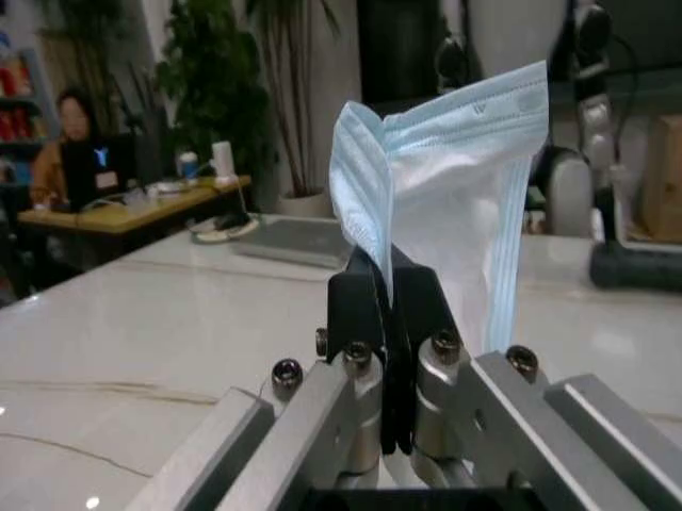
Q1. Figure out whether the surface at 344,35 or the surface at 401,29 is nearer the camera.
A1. surface at 401,29

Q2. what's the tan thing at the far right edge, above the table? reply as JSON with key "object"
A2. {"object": "cardboard box"}

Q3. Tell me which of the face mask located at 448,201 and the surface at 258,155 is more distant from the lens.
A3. surface at 258,155

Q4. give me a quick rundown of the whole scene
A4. A two-jaw gripper is holding a light blue disposable face mask above a shiny white table. Behind it there's a closed laptop on the table, some tall plants, and parts of a robot arm on the right. At the back left, a person is sitting at a wooden desk behind a dark laptop.

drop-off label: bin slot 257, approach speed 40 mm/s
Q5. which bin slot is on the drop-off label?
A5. The label says bin slot 257.

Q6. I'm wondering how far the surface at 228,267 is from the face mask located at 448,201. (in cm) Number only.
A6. 61.2

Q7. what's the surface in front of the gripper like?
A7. It's a glossy white tabletop with some thin brownish vein lines.

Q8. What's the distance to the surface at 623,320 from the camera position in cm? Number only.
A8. 39.6

